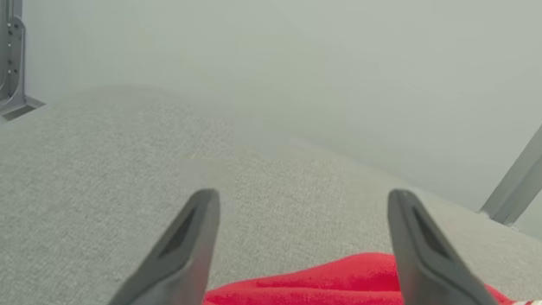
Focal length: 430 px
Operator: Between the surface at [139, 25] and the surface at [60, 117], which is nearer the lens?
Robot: the surface at [60, 117]
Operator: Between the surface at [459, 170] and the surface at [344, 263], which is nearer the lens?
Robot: the surface at [344, 263]
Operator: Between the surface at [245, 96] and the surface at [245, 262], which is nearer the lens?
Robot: the surface at [245, 262]
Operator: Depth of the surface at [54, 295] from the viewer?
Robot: approx. 23.5 cm
